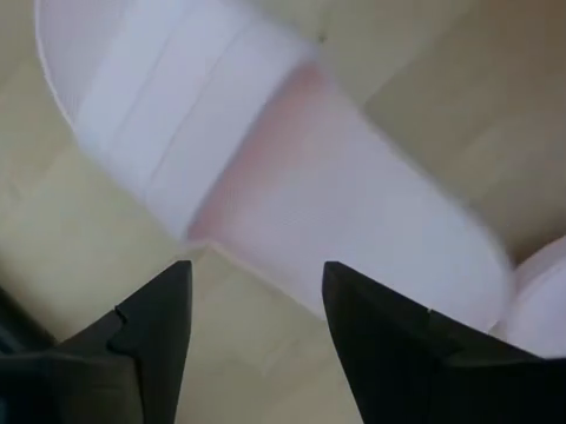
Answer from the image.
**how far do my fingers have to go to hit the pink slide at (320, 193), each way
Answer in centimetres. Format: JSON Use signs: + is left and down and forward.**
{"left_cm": -3.5, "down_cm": -0.2, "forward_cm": 8.3}

